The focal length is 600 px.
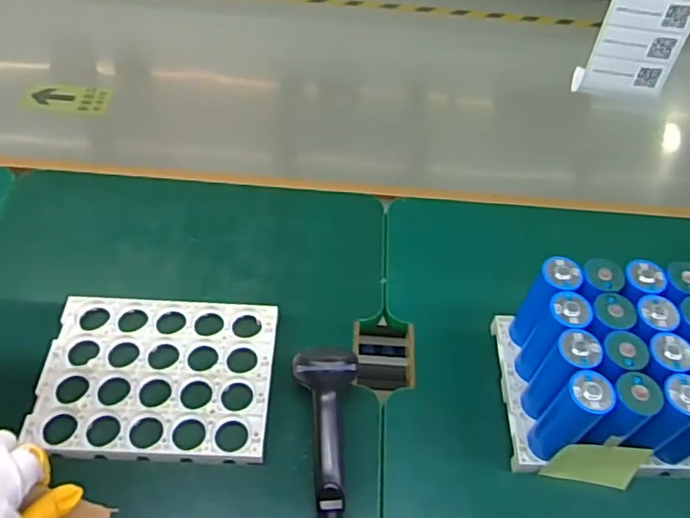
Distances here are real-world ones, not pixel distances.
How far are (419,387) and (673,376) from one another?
0.256 m

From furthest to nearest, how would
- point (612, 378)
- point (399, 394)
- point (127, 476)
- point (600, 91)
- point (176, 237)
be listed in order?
point (176, 237)
point (399, 394)
point (127, 476)
point (612, 378)
point (600, 91)

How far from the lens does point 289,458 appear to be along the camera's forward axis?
1.972 ft

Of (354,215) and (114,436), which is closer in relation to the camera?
(114,436)

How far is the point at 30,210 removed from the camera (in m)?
0.771

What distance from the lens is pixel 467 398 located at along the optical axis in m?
0.668

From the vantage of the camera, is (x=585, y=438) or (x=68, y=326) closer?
(x=585, y=438)

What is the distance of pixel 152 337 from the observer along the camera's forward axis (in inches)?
25.98

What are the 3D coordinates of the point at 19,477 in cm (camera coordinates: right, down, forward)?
(-19.4, 13.1, 35.6)

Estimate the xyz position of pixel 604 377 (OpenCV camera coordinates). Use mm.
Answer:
(226, 103, 514)

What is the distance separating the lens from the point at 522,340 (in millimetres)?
659

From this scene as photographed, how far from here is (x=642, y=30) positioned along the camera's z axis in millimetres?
394

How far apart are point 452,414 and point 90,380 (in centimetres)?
38.8

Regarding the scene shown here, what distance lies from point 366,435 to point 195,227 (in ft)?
1.150

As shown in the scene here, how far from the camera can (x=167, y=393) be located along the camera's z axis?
62.3cm

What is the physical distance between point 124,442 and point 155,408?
0.140ft

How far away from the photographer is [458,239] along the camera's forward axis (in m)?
0.824

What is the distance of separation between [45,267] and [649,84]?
0.666m

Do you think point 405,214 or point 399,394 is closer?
point 399,394

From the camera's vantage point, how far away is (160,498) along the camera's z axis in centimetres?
57.8

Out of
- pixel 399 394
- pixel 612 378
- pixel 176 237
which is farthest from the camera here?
pixel 176 237

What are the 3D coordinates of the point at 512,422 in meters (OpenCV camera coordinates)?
(0.177, 0.173, 0.625)

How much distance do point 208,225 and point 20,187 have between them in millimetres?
259
